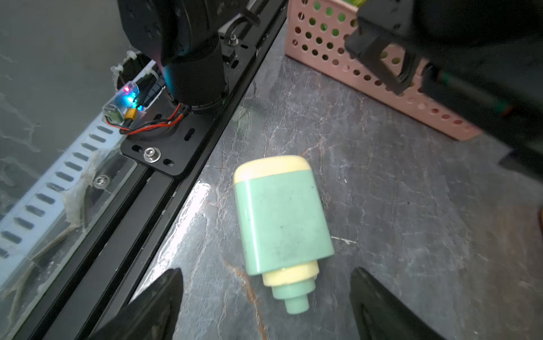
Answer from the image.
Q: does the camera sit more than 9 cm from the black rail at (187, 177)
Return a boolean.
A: true
